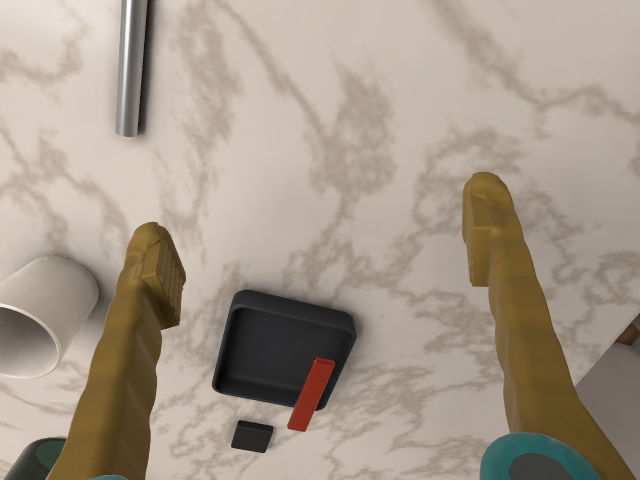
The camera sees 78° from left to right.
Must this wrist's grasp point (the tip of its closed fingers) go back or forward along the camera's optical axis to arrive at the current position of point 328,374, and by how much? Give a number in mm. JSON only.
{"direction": "forward", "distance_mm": 94}

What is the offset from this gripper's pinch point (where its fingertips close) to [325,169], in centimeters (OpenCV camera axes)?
(0.5, -4.0, 7.6)

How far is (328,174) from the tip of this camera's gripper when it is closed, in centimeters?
8.6

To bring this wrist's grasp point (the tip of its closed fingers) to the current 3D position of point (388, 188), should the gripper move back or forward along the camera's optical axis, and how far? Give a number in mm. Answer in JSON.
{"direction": "forward", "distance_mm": 82}

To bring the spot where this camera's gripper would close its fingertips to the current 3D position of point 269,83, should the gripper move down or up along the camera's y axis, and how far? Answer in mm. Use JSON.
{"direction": "up", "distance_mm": 85}

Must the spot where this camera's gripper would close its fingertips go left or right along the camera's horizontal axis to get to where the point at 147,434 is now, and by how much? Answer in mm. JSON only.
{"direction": "left", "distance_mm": 44}

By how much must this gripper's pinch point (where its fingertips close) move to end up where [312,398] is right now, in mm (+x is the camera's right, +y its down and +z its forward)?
(-4, 117, 106)

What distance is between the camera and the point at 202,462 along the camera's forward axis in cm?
40.1

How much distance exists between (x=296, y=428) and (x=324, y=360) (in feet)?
0.23

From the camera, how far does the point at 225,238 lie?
0.28 m

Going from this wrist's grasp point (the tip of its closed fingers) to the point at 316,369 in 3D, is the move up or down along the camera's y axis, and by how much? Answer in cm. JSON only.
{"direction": "down", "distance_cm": 9.2}

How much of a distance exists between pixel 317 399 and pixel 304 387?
0.01 m

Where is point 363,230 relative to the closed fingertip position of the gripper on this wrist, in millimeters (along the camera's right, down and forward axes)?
(31, -2, 97)

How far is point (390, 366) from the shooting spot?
1.108 ft

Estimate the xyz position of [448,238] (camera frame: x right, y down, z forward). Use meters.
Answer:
(0.090, -0.001, 0.278)

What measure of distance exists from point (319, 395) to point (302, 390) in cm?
1.3

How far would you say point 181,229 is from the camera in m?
0.27

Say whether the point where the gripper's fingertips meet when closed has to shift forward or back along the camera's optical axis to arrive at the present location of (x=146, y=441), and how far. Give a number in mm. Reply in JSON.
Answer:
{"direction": "back", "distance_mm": 74}

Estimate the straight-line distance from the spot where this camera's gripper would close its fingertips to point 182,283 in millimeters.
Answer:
65

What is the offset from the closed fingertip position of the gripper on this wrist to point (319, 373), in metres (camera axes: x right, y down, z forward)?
(0.001, 0.095, 0.094)
